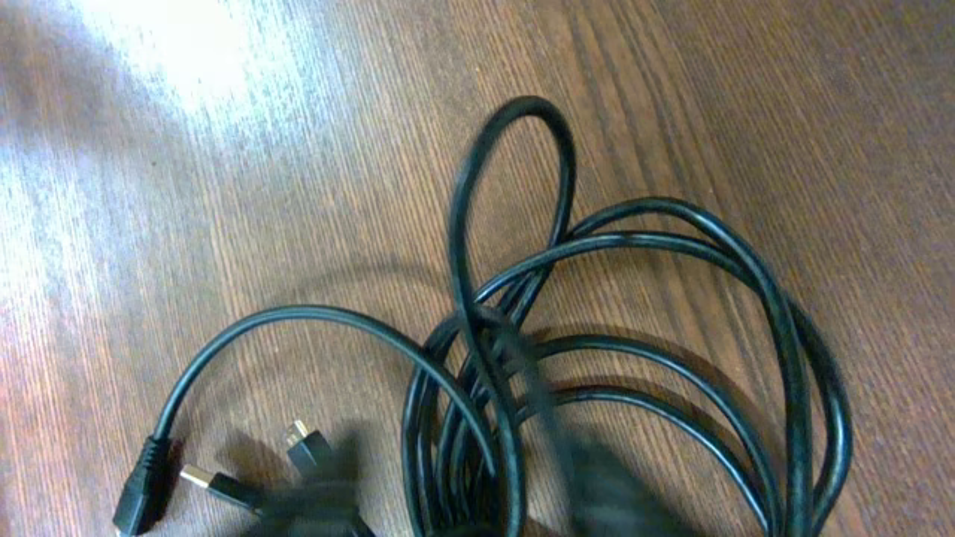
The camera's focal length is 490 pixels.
Counting only the direction the gripper points, the small plug at (x=243, y=494) is ahead of the jaw tips by 6.6 cm.
The in-plane displacement between the gripper axis and the small plug at (x=243, y=494) amounts to 9.3 cm left and 9.3 cm down.
